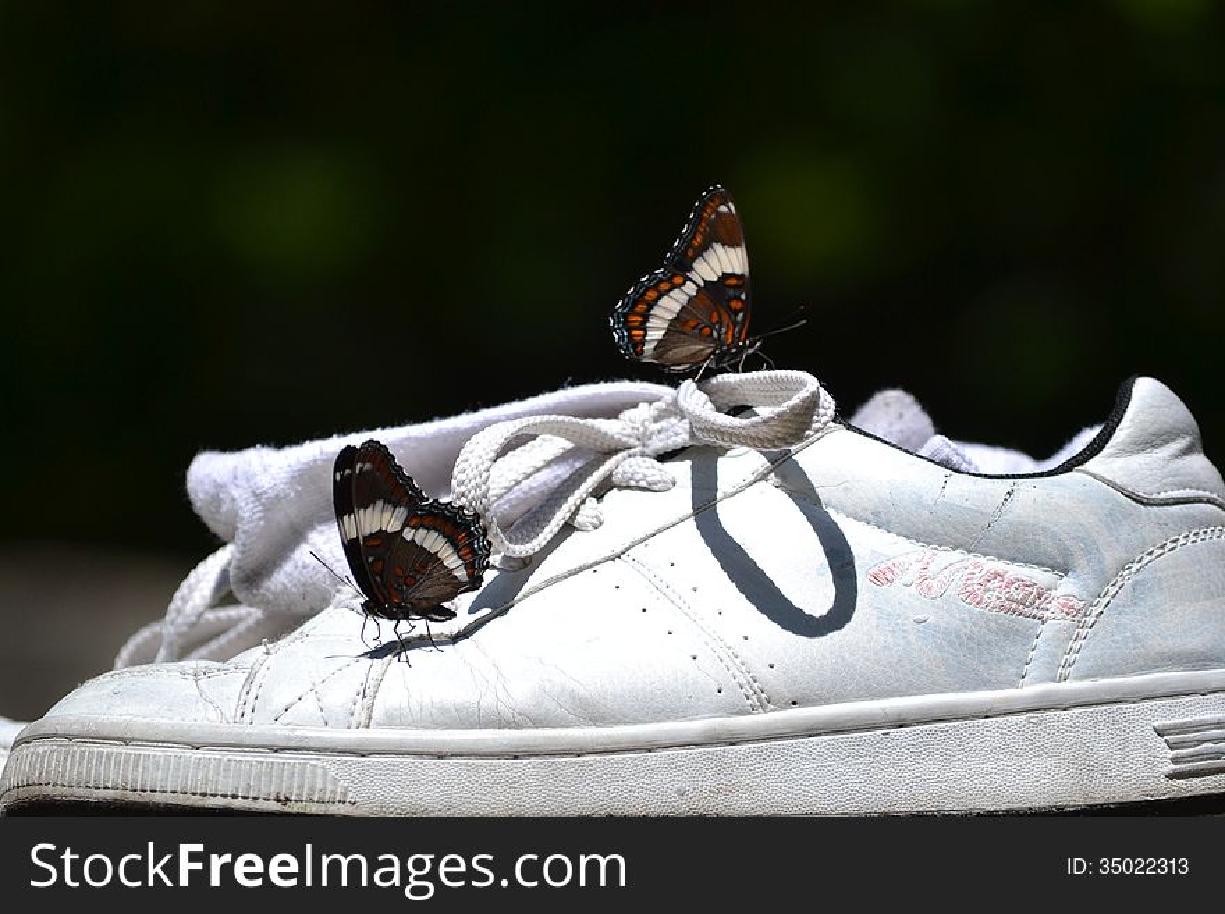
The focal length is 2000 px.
[INFO] the butterfly at (693,297) width, estimated (cm): 3
[INFO] the butterfly at (693,297) depth (cm): 46
